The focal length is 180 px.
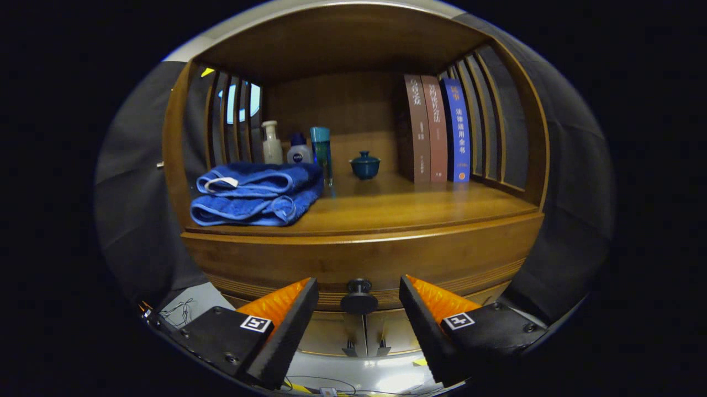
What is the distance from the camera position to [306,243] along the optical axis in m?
0.166

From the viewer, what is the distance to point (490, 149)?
27.4 centimetres

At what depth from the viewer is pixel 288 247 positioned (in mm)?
167

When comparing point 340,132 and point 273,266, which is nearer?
point 273,266

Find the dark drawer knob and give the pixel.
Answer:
[359,299]

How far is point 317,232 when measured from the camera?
0.177 m

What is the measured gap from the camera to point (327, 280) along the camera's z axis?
0.595 feet

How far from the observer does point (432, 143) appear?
0.316m

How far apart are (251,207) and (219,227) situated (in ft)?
0.220

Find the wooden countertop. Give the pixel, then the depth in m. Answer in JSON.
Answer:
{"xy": [409, 207], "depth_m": 0.225}

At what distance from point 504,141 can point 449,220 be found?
0.754ft

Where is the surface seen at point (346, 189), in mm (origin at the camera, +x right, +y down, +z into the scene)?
(-21, -36, 336)

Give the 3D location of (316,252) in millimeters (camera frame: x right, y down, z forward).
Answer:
(-40, 52, 168)

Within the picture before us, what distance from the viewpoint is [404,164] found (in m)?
0.426

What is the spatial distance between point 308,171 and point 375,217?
137 mm

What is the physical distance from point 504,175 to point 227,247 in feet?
1.495

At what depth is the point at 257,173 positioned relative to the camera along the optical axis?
22.7 centimetres

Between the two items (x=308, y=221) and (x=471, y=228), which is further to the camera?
(x=308, y=221)

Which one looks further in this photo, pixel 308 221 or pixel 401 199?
pixel 401 199
